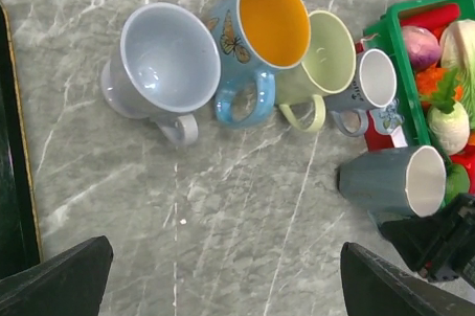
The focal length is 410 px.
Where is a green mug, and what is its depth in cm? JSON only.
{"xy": [326, 69], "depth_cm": 46.7}
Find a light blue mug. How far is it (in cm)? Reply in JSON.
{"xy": [258, 22], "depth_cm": 39.3}
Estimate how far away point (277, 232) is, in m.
0.50
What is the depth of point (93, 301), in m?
0.13
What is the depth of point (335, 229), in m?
0.56
